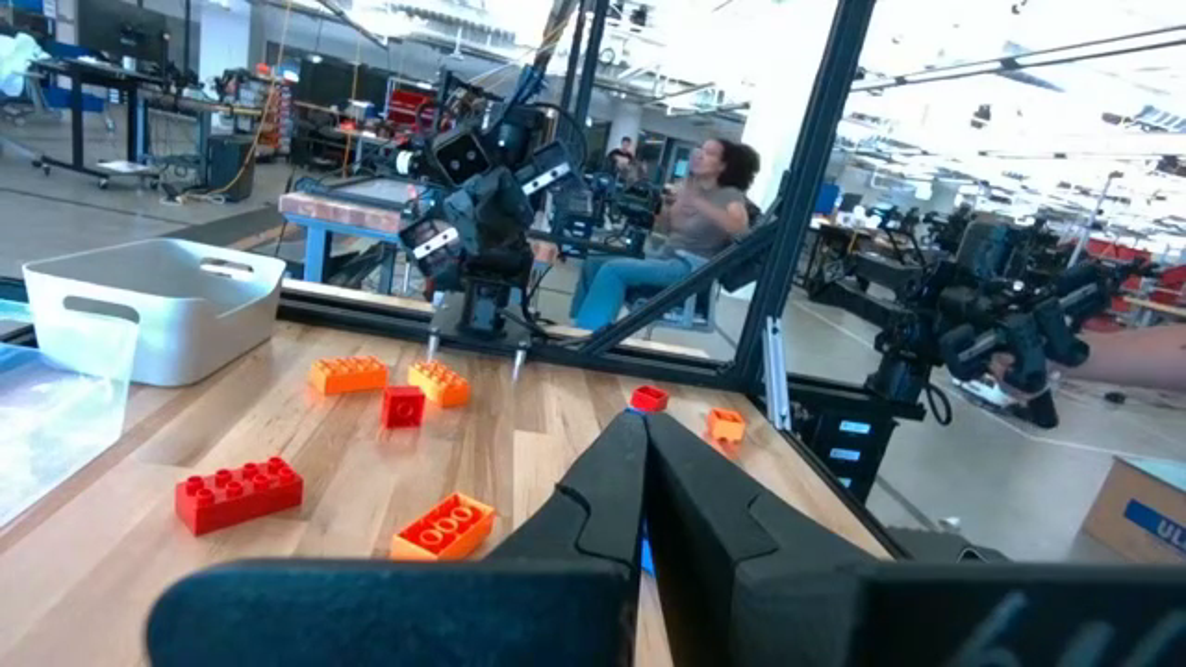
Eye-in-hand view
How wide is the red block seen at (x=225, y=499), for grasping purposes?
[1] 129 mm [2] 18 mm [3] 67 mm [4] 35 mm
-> [4] 35 mm
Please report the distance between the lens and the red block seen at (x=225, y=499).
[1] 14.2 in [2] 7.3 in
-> [1] 14.2 in
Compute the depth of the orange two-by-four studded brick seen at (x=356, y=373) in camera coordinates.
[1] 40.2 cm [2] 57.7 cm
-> [2] 57.7 cm
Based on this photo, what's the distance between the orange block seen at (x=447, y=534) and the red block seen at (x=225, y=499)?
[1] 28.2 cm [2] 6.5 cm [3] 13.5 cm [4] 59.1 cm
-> [3] 13.5 cm
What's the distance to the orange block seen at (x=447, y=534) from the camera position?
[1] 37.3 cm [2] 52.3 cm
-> [1] 37.3 cm
